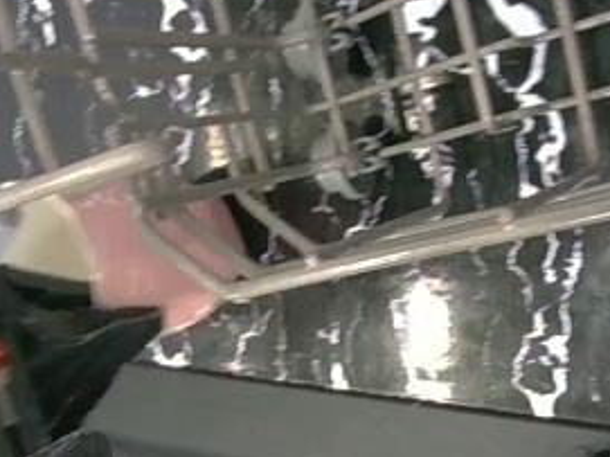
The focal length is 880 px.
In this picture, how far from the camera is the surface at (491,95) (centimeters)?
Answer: Roughly 38.5 centimeters
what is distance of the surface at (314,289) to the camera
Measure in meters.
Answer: Roughly 0.444 meters
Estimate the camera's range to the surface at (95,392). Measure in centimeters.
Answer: Roughly 35.1 centimeters
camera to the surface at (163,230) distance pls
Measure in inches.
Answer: Roughly 11.5 inches
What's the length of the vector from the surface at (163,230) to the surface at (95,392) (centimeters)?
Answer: Roughly 9.6 centimeters
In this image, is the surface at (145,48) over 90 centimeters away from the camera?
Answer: No
